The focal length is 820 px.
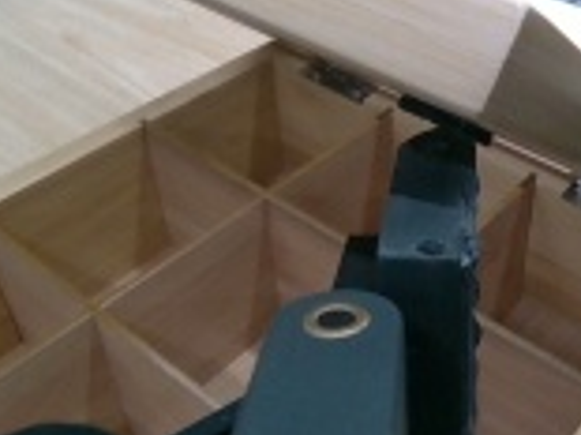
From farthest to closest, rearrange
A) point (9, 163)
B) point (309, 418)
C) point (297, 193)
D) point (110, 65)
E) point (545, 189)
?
1. point (110, 65)
2. point (9, 163)
3. point (297, 193)
4. point (545, 189)
5. point (309, 418)

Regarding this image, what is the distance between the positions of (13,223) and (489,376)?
0.176m

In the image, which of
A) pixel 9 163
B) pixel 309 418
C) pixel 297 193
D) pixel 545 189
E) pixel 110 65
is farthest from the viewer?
pixel 110 65

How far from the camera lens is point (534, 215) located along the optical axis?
30.1 centimetres

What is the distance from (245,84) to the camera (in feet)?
1.201

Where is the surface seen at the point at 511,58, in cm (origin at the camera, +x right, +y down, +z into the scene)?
(2.2, -1.6, 7.8)

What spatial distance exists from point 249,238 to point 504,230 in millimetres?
92

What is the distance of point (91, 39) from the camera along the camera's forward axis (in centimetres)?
54.7

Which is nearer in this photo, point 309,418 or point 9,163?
point 309,418

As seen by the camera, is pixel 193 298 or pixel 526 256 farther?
pixel 526 256

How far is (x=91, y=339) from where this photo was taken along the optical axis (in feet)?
0.880

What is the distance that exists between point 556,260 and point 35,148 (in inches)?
11.15

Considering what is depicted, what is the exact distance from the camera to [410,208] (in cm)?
8.2

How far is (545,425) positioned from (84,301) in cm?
14.5

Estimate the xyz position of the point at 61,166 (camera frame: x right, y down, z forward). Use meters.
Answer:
(-0.080, -0.019, 0.322)

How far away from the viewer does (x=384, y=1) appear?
0.085 meters

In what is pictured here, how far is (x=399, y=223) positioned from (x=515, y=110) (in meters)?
0.017

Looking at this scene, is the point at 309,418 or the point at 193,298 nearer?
the point at 309,418

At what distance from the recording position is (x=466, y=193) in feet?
0.283

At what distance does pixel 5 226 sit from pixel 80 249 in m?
0.036

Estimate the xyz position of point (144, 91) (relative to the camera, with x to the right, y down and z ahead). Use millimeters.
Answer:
(-81, -73, 494)

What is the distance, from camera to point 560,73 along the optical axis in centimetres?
8.4

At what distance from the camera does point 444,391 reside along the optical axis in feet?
0.247
